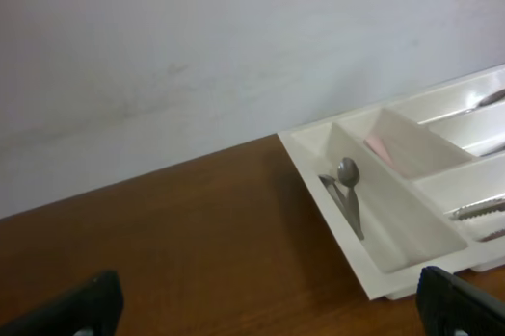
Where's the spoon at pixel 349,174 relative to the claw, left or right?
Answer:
right
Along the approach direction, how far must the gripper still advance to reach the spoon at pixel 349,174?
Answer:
308 mm
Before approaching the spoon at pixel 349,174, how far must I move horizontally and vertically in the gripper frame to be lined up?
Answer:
right: 104 mm, then down: 114 mm
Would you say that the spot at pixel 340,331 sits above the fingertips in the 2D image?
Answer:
no
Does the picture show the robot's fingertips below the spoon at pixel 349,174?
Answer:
yes
